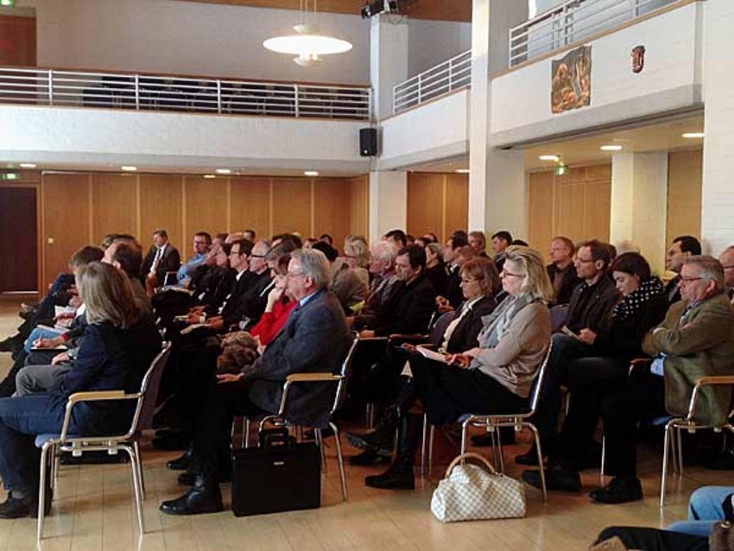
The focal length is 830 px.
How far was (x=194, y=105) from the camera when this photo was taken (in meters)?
13.4

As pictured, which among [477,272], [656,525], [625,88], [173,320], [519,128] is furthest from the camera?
[519,128]

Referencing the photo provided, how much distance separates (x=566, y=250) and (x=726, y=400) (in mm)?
2819

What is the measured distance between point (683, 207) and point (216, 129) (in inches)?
281

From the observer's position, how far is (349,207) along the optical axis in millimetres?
16656

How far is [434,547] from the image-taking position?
3668 millimetres

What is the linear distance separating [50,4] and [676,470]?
13.8 m

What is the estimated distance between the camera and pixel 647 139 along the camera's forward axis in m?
9.42

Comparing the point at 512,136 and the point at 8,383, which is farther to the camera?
the point at 512,136

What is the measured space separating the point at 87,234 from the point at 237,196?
9.37 feet

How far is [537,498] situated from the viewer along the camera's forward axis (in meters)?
4.31

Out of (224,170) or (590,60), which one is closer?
(590,60)

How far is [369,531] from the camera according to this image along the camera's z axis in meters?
3.85

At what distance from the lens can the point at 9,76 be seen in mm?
12539

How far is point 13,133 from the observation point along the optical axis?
1227 centimetres

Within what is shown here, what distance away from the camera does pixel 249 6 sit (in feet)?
51.7

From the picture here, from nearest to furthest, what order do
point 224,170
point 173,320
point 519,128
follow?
point 173,320 < point 519,128 < point 224,170

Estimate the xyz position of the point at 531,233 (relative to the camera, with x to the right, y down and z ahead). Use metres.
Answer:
(3.02, -0.77, 15.30)

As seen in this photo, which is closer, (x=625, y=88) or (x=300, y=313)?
(x=300, y=313)

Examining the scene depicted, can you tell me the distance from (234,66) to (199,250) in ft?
20.9

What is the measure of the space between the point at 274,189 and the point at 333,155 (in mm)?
2668

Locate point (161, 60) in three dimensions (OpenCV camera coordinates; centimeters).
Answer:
(-383, -402, 1555)

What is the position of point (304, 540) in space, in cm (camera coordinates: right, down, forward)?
(-28, 119, 374)
